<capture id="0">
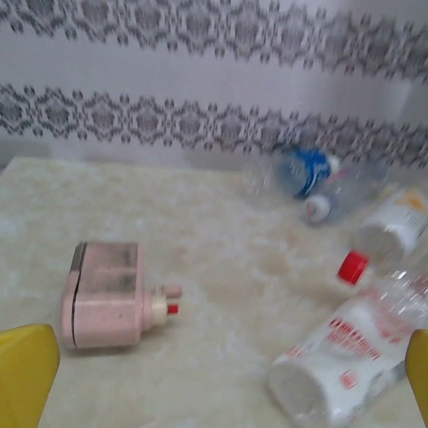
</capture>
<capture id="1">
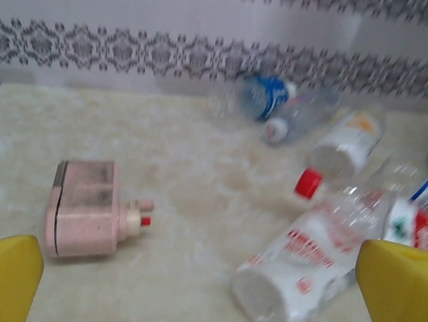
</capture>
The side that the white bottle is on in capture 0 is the right.
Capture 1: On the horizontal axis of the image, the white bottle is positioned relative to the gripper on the right.
